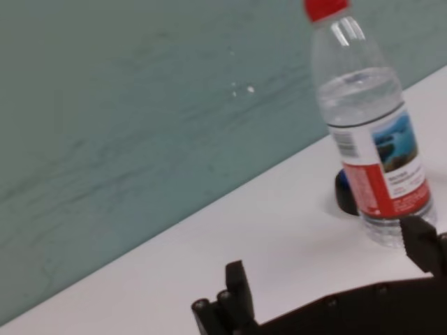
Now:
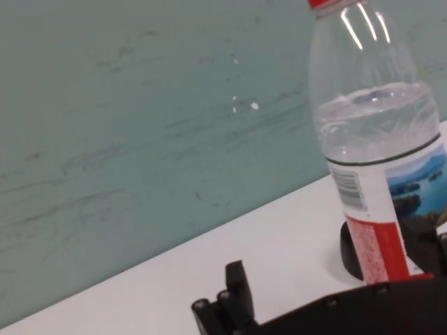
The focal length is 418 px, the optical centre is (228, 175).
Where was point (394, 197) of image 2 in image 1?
[377, 146]
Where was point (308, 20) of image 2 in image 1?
[288, 12]
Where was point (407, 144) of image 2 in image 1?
[383, 109]
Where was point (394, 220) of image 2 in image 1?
[379, 162]
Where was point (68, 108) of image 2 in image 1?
[100, 105]
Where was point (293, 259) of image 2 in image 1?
[299, 208]
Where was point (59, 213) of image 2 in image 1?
[100, 194]
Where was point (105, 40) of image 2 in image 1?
[125, 45]
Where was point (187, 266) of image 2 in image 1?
[211, 225]
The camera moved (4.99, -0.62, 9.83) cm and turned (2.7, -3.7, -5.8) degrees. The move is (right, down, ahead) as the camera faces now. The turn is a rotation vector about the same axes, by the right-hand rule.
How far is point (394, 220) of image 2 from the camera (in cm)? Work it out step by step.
Same point in image 1: (379, 162)
Lens distortion: small
Corrected for the turn = (379, 162) rotated by (-2.7, 3.7, 5.8) degrees = (410, 199)
Disparity in y = 199 - 220 = -21 px
Pixels from centre = 199 - 175 = 24 px
Depth = (focal length * move down - pixels from centre * move ahead) / disparity = (418 * (-0.62) - 24 * 9.83) / (-21) = (-259.16 - 235.92) / (-21) = -495.08 / (-21) = 23.6 cm
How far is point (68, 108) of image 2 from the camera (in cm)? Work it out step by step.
Same point in image 1: (100, 105)
Lens distortion: small
Corrected for the turn = (100, 105) rotated by (-2.7, 3.7, 5.8) degrees = (136, 115)
Disparity in x = 136 - 68 = 68 px
Pixels from centre = 136 - 228 = -92 px
Depth = (focal length * move right - pixels from centre * move ahead) / disparity = (418 * 4.99 - (-92) * 9.83) / 68 = (2085.82 - (-904.36)) / 68 = 2990.18 / 68 = 44.0 cm
